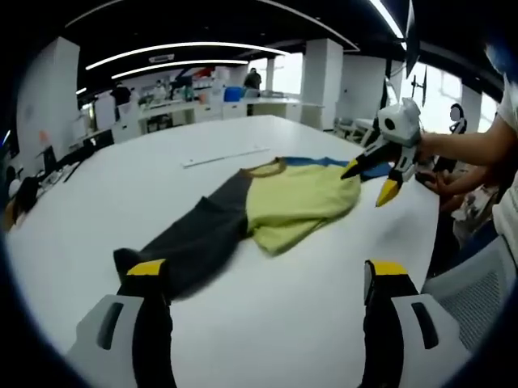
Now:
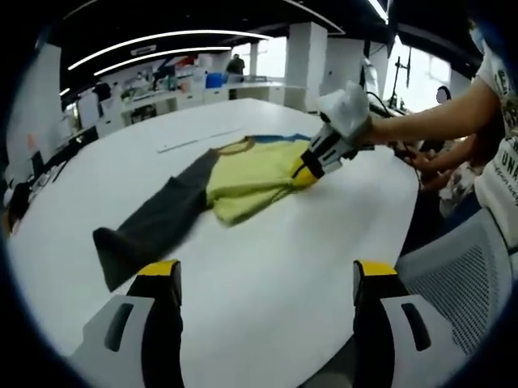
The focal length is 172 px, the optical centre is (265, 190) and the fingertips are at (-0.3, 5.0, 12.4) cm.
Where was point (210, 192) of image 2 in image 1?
[252, 220]
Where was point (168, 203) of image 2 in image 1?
[203, 227]
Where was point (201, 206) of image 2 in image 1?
[240, 234]
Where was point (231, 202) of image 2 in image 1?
[273, 232]
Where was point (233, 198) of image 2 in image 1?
[276, 227]
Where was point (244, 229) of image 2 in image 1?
[286, 259]
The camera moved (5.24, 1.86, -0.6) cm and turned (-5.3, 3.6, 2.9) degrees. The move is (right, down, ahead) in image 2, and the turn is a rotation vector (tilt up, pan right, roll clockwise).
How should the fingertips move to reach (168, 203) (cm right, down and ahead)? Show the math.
In image 1: (203, 227)
Lens distortion: too large to triangulate
Depth ≈ 26.2 cm
Right of the camera ≈ -16.7 cm
Down from the camera ≈ 2.1 cm
Offset = (right, down, depth) − fingertips = (-16.7, 2.1, 26.2) − (-0.3, 5.0, 12.4) = (-16.4, -2.9, 13.8) cm
Would closing now pinch that exact spot? no
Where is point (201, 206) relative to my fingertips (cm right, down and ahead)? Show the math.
In image 1: (240, 234)
Lens distortion: too large to triangulate
Depth ≈ 26.1 cm
Right of the camera ≈ -10.4 cm
Down from the camera ≈ 2.5 cm
Offset = (right, down, depth) − fingertips = (-10.4, 2.5, 26.1) − (-0.3, 5.0, 12.4) = (-10.1, -2.5, 13.7) cm
Would closing now pinch that exact spot? no
